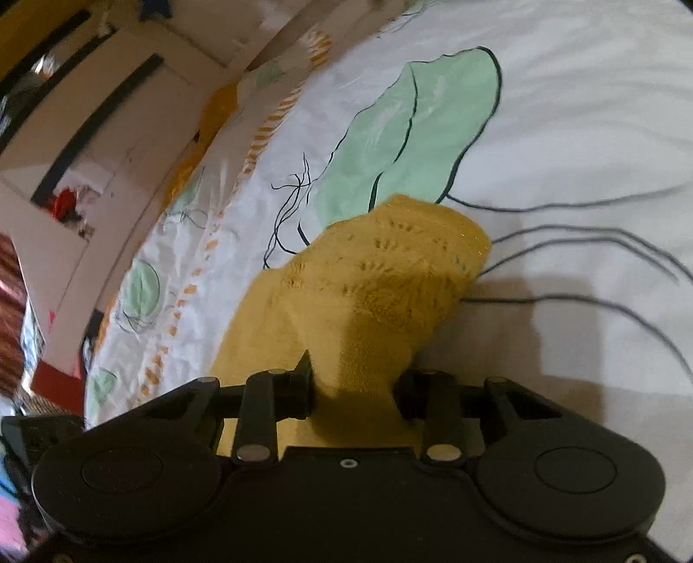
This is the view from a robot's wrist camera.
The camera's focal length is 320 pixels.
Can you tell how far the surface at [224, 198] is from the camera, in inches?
25.7
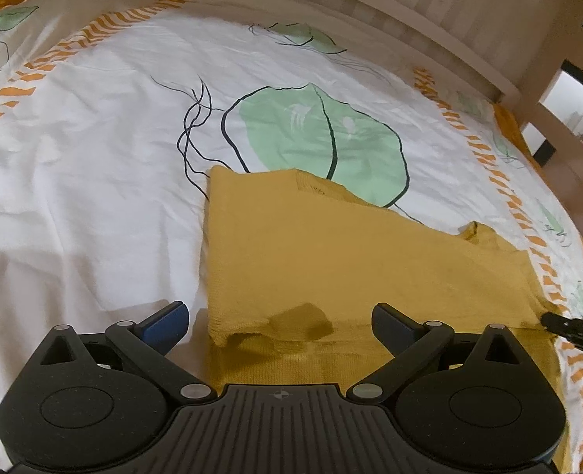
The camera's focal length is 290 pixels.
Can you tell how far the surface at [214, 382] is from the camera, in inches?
5.1
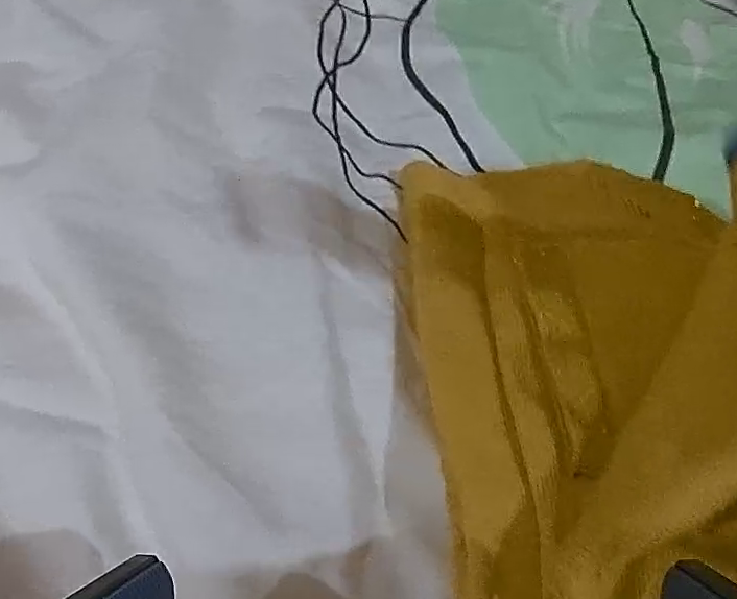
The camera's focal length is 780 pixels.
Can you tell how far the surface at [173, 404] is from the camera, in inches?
8.2
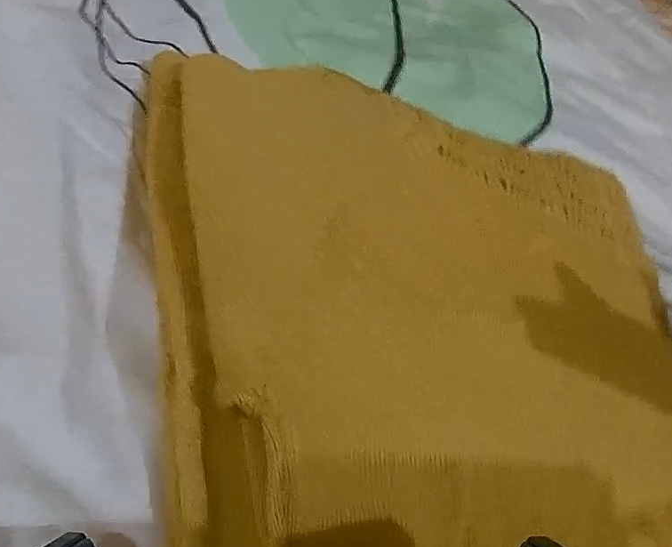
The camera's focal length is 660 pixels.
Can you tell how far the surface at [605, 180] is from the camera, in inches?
11.4
